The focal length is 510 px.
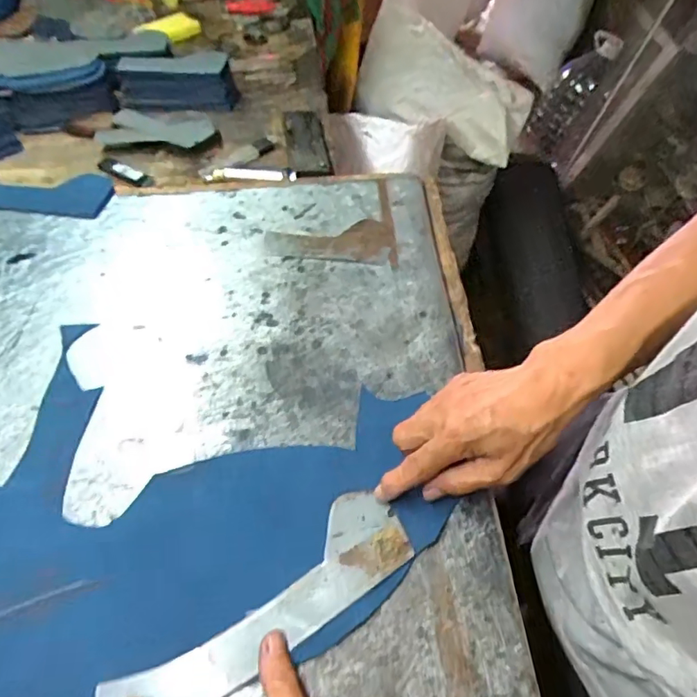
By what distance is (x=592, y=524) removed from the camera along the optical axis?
0.340 meters

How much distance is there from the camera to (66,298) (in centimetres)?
50.8

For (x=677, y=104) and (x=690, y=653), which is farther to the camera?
(x=677, y=104)

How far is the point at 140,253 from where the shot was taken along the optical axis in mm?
550

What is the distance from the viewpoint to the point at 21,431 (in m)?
0.422

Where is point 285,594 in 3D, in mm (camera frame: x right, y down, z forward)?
(-44, 173, 357)

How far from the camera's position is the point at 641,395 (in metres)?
0.328

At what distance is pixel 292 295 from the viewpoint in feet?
1.696

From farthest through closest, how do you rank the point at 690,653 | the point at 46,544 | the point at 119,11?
the point at 119,11
the point at 46,544
the point at 690,653

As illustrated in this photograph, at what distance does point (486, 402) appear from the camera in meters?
0.356

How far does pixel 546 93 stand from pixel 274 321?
1.691 metres

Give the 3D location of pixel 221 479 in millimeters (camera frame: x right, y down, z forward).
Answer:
(-101, 104, 402)

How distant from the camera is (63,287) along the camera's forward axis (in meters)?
0.518

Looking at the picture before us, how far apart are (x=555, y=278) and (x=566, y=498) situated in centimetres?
148.6

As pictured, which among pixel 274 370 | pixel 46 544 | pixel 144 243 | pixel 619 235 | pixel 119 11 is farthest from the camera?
pixel 619 235

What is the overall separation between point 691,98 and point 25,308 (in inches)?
68.24

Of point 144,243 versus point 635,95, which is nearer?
point 144,243

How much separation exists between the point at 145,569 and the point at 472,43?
7.020ft

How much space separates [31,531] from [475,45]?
2143 mm

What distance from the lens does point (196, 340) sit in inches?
18.99

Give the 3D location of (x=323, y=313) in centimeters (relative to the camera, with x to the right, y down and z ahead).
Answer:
(-2.4, -3.5, 50.4)

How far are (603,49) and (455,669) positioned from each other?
5.695 feet

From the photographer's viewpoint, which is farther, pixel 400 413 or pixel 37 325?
pixel 37 325
